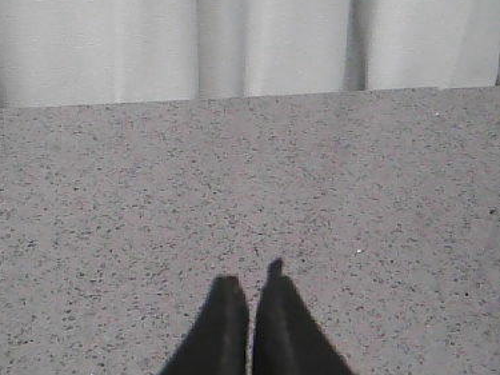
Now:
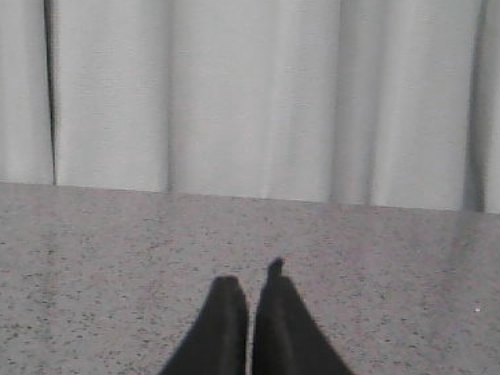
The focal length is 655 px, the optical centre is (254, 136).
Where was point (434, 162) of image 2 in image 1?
[312, 41]
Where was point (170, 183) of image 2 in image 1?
out of view
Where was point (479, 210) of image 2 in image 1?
[361, 84]
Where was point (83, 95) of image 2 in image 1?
out of view
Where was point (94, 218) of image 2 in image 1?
out of view
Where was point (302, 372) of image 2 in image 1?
on the gripper
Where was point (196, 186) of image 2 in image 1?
[34, 93]
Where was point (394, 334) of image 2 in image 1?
hidden
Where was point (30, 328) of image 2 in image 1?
out of view
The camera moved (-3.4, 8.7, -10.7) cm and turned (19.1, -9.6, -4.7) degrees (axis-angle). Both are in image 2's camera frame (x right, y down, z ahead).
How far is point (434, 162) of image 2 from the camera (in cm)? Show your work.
In image 1: (312, 41)
Lens distortion: small
With the camera's turn undone = (312, 41) rotated by (-19.1, 9.6, 4.7) degrees = (426, 272)
Disparity in y = 272 - 162 = 110 px
Pixels from centre = 272 - 136 = 136 px
Depth = (focal length * move down - pixels from centre * move ahead) / disparity = (655 * 8.7 - 136 * (-10.7)) / 110 = (5698.5 - (-1455.2)) / 110 = 7153.7 / 110 = 65.0 cm
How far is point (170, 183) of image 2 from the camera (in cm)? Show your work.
In image 1: out of view, so can't triangulate
Depth ~ 65.1 cm
